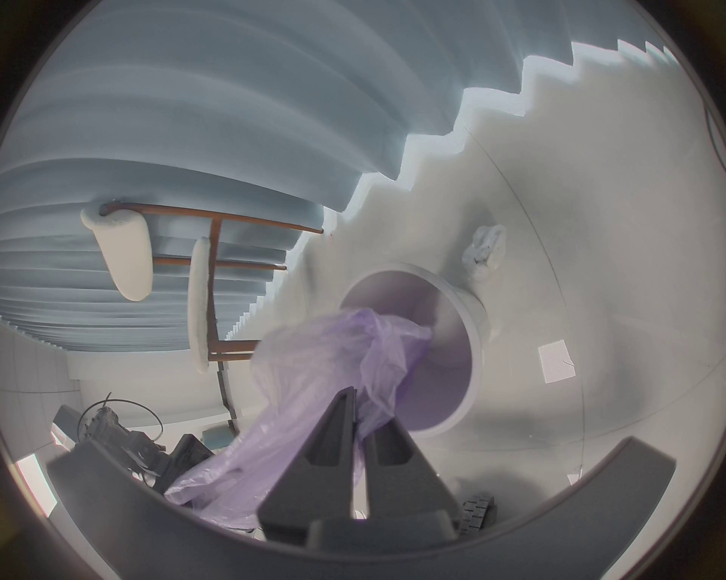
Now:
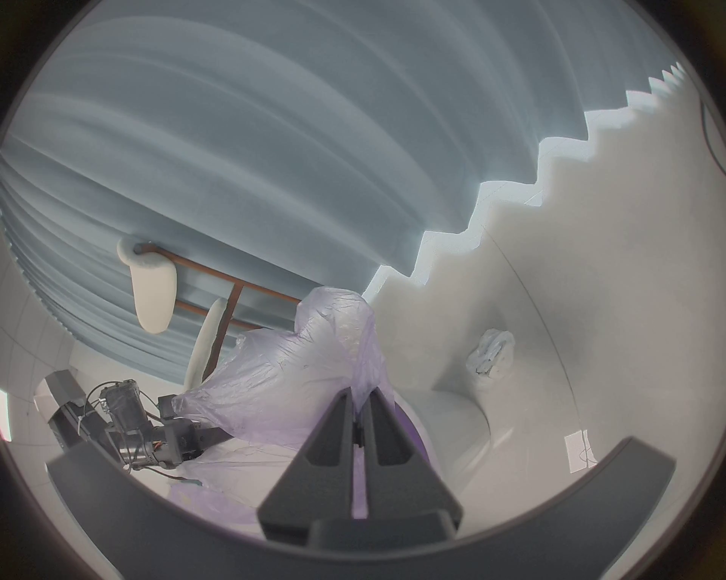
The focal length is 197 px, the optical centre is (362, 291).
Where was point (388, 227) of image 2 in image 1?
[373, 130]
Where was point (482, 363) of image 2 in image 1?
[480, 252]
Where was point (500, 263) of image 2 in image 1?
[487, 164]
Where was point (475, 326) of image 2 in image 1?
[466, 223]
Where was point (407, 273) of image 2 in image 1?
[394, 176]
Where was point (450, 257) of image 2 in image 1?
[436, 161]
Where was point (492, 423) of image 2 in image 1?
[488, 309]
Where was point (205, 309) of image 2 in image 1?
[187, 258]
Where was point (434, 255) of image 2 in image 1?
[420, 159]
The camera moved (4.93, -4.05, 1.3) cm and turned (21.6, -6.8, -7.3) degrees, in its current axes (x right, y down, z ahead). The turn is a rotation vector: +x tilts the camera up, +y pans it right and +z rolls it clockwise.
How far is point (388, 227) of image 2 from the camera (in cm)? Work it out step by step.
Match in image 1: (373, 130)
Lens distortion: too large to triangulate
Estimated depth ≈ 45.0 cm
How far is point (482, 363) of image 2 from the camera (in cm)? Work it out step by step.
Match in image 1: (480, 252)
Lens distortion: too large to triangulate
Estimated depth ≈ 26.4 cm
